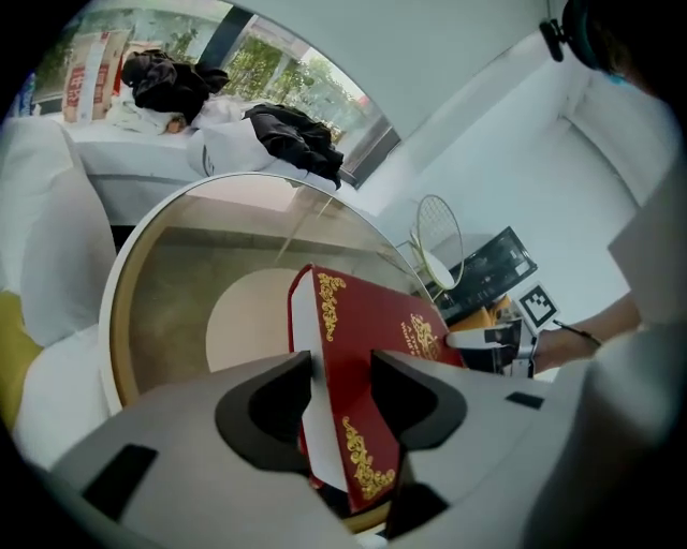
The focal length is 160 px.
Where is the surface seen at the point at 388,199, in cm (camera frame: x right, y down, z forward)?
(25.3, -42.0, 84.7)

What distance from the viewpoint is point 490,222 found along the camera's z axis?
1.240m

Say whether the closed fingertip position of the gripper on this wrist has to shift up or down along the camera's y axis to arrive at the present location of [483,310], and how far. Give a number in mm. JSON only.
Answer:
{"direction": "down", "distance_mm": 259}

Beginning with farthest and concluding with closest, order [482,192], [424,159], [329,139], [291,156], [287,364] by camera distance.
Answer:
[482,192]
[424,159]
[329,139]
[291,156]
[287,364]

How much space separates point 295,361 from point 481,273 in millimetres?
1598

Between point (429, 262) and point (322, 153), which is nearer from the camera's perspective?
point (322, 153)

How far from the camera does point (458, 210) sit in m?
1.212

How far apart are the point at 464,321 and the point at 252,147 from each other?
181.1 centimetres

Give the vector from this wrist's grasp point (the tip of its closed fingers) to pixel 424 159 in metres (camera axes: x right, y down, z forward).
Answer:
(0.415, -0.653, 0.574)

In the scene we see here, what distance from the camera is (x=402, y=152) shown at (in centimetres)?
75.8

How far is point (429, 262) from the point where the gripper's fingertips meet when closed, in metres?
0.816

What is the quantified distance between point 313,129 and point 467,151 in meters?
0.846

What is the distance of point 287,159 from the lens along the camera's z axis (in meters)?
0.400

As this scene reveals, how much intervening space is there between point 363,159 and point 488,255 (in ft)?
4.049

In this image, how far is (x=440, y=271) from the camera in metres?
0.857

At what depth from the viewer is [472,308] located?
1208 mm

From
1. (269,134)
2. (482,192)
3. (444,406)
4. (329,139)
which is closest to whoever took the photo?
(444,406)

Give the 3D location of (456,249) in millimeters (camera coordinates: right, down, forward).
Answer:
(1199, -265, 1494)

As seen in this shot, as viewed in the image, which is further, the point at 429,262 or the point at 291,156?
the point at 429,262

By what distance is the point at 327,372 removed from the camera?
0.101 m

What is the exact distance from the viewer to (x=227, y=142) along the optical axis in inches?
9.90

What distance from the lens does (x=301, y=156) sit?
0.409 m

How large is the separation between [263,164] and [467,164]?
112.3 cm

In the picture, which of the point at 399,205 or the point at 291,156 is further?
the point at 399,205

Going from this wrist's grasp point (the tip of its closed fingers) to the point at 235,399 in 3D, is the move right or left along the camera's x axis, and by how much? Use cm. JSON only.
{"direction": "left", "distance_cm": 5.1}

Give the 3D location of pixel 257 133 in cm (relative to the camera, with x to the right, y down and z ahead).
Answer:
(-22.7, -37.4, 31.8)

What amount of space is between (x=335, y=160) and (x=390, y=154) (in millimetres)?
476
